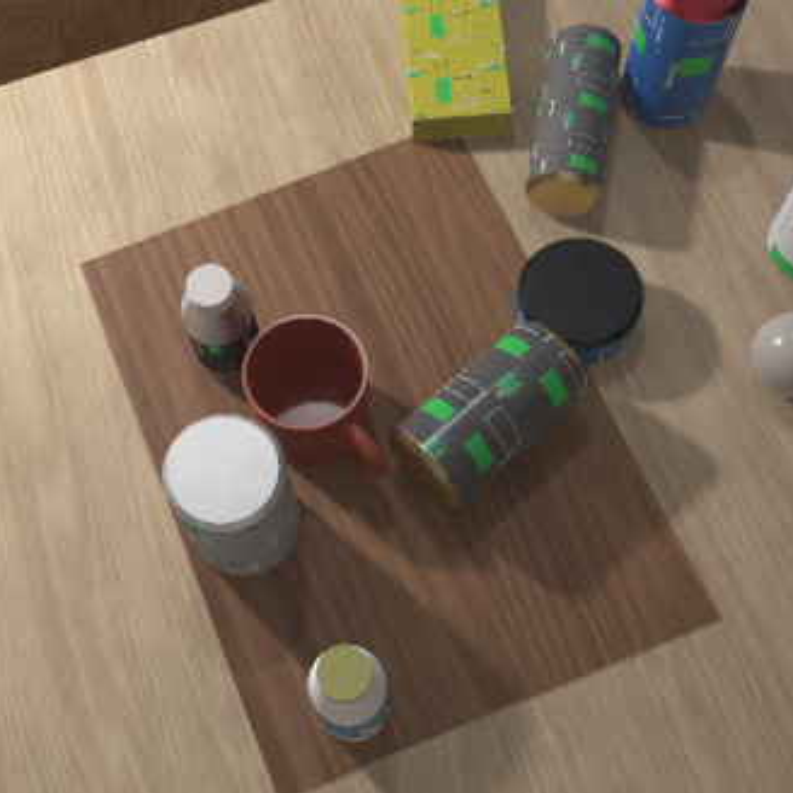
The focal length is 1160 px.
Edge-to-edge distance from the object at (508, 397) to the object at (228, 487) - 2.8 inches
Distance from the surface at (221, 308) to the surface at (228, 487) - 5.1 inches
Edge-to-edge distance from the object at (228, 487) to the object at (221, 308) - 2.7 inches
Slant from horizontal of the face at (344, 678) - 0°
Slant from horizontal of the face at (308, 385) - 0°
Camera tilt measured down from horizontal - 67°
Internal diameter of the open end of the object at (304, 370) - 3.0 inches
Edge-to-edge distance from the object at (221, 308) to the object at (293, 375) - 0.5 inches
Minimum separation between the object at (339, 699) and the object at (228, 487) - 3.2 inches
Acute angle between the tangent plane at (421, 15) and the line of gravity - 90°
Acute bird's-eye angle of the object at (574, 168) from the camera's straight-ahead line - 11°
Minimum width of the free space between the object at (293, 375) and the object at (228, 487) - 0.6 inches
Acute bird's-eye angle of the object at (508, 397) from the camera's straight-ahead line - 48°
